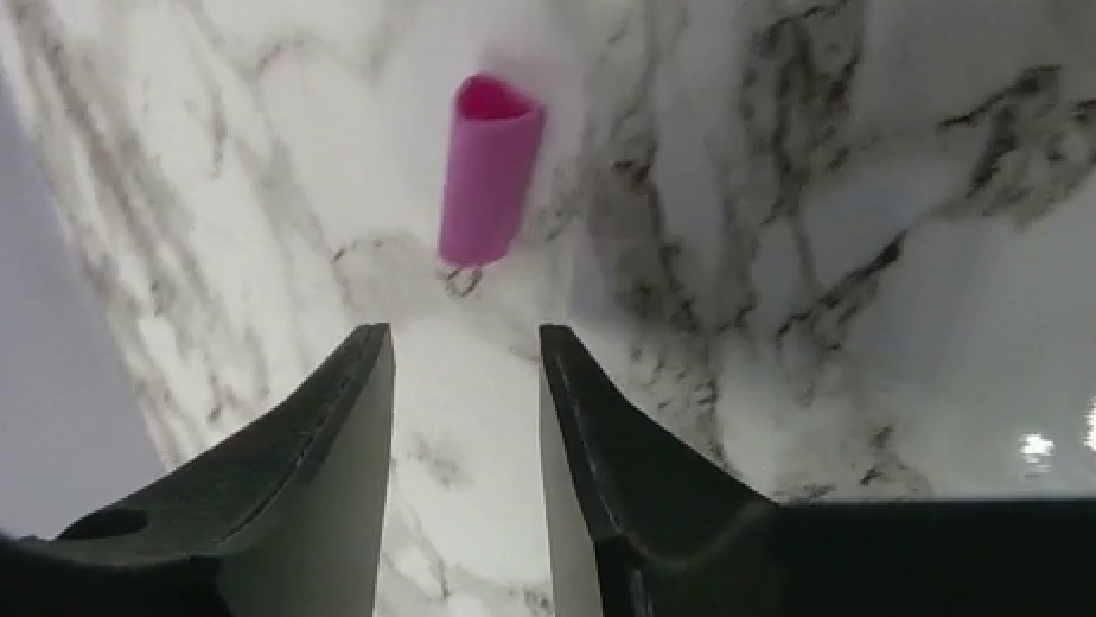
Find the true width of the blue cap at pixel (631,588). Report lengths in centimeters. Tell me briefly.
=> I'd need a view that shows the blue cap, and this one doesn't.
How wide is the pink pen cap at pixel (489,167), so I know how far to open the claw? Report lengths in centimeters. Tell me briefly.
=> 1.3 cm wide.
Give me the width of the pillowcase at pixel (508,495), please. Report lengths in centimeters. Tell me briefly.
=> This photo doesn't show any pillowcase.
